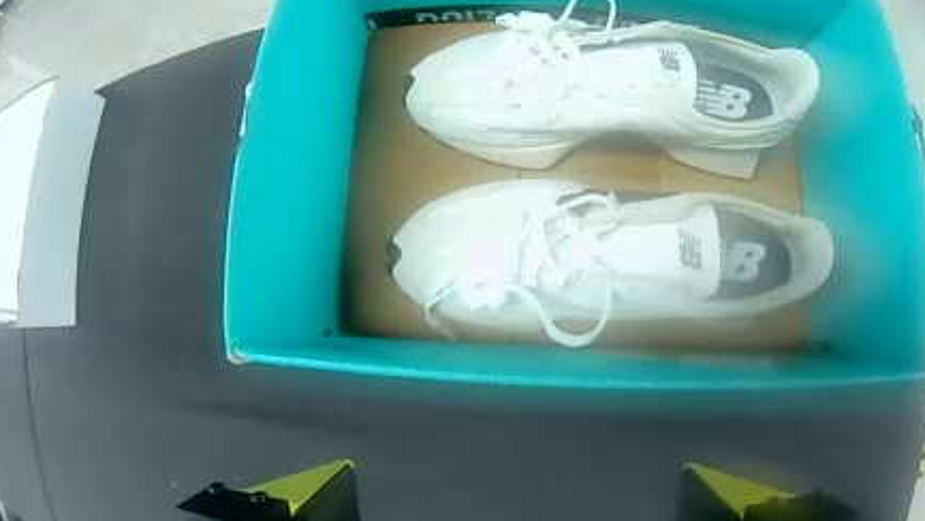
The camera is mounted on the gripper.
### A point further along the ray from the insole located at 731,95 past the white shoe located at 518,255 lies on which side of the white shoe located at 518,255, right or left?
left

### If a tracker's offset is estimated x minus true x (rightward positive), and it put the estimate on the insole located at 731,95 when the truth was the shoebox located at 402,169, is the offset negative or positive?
positive

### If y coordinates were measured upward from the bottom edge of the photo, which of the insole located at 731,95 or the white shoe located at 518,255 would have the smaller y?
the white shoe

